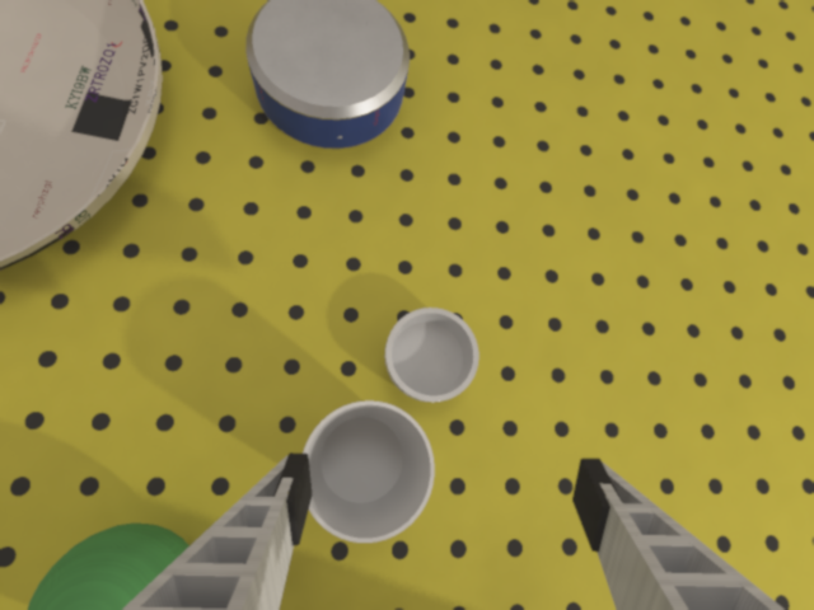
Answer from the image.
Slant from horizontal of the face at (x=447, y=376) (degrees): 1 degree
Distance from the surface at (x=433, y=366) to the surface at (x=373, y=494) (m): 0.07 m
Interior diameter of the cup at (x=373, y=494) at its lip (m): 0.05 m
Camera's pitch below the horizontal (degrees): 74 degrees
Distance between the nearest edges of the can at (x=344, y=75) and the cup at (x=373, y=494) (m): 0.14 m
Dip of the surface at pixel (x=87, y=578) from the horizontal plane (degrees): 37 degrees
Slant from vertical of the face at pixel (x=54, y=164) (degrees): 90 degrees
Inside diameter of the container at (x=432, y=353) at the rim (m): 0.04 m
